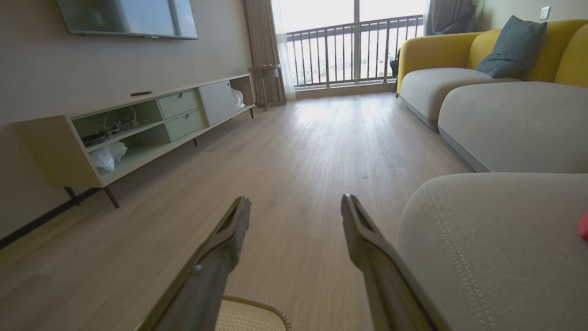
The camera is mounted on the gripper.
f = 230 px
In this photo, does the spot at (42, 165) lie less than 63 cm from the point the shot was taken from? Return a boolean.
False
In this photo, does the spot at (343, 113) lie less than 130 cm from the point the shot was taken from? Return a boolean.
False
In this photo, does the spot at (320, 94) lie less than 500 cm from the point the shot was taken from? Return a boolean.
True
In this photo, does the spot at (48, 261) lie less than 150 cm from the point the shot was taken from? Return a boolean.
True
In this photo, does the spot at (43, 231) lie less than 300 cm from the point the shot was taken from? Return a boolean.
True
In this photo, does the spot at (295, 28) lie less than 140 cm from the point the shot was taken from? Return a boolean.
False
